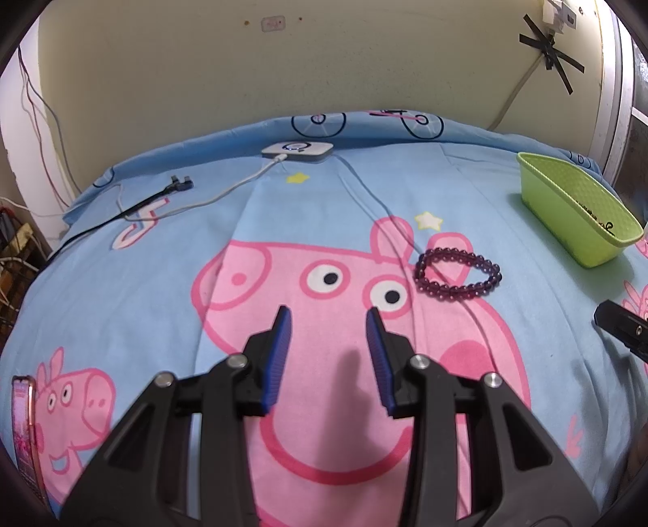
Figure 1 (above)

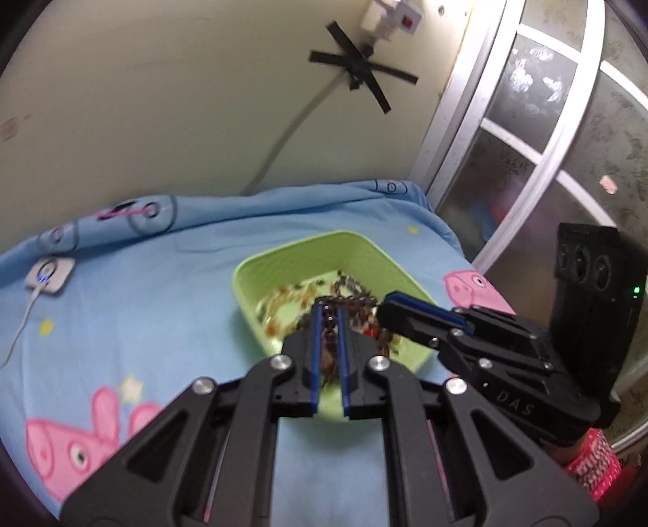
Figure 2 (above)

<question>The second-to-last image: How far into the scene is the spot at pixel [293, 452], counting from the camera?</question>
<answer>~9.1 centimetres</answer>
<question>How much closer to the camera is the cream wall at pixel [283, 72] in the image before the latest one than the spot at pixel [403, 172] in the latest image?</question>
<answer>26.0 centimetres</answer>
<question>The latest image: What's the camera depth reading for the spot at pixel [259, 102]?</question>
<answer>~26.8 centimetres</answer>
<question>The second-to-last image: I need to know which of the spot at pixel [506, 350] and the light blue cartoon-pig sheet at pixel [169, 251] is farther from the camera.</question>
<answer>the light blue cartoon-pig sheet at pixel [169, 251]</answer>
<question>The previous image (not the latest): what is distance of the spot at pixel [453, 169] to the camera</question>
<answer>~28.0 centimetres</answer>
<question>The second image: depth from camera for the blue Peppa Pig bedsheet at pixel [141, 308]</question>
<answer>~20.6 centimetres</answer>
